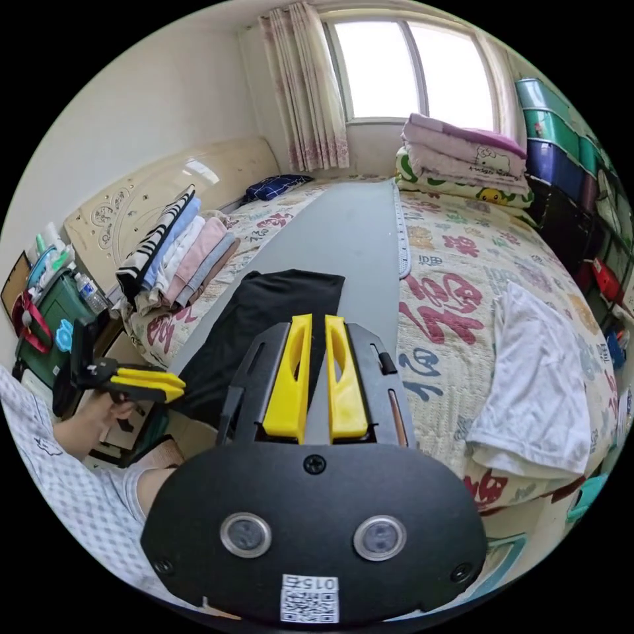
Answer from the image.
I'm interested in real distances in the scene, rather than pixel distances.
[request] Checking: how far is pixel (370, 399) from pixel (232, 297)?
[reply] About 45.6 cm.
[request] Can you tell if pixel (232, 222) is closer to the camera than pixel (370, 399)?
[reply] Nope.
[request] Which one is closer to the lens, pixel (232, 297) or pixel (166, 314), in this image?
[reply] Pixel (232, 297).
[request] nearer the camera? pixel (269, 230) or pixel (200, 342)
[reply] Pixel (200, 342).
